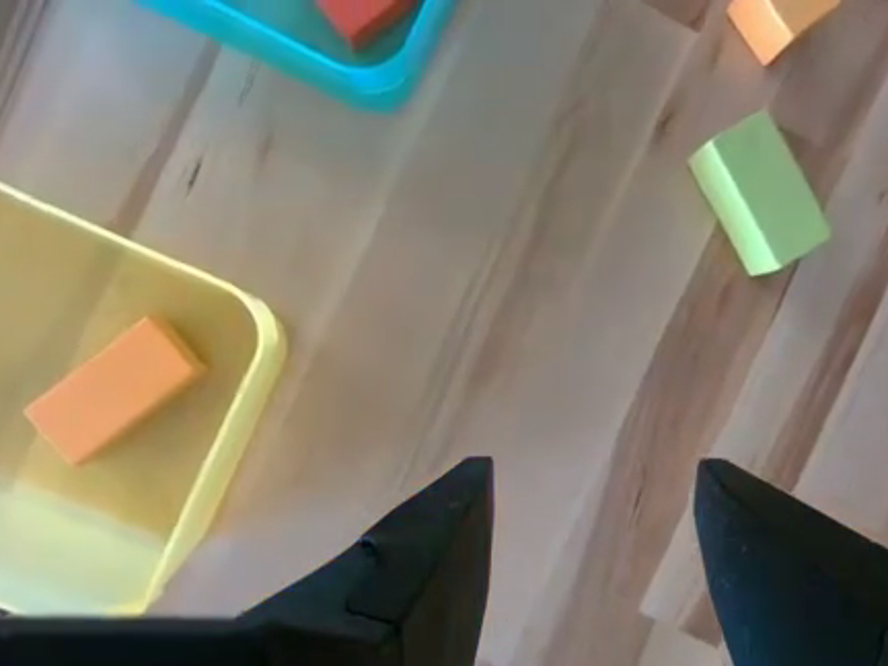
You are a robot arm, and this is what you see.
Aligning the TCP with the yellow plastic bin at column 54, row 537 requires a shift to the left.
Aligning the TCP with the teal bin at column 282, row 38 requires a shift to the left.
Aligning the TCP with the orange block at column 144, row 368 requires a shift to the left.
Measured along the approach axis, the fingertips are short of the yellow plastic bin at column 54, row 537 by 13.6 centimetres.
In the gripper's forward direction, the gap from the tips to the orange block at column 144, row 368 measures 14.8 centimetres.
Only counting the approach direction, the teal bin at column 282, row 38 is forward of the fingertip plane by 14.4 centimetres.
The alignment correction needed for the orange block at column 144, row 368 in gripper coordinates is 16.8 centimetres left and 3.1 centimetres down.
